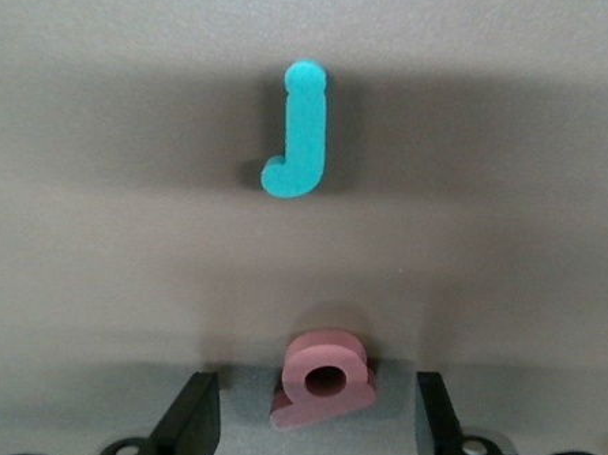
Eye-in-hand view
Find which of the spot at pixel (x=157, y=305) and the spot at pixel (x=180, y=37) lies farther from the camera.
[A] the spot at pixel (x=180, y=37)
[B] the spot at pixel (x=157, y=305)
[B] the spot at pixel (x=157, y=305)
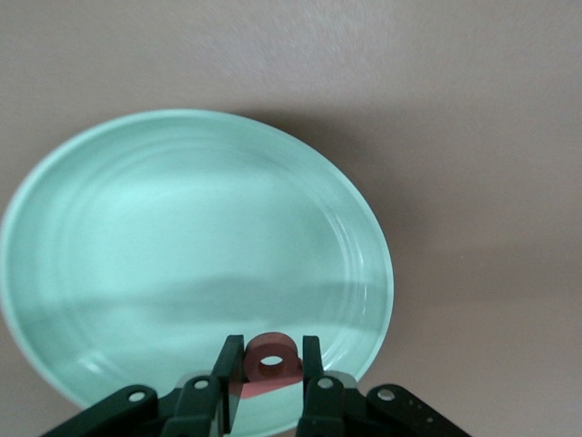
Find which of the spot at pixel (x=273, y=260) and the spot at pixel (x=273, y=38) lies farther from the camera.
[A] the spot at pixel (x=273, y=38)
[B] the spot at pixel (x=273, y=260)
[B] the spot at pixel (x=273, y=260)
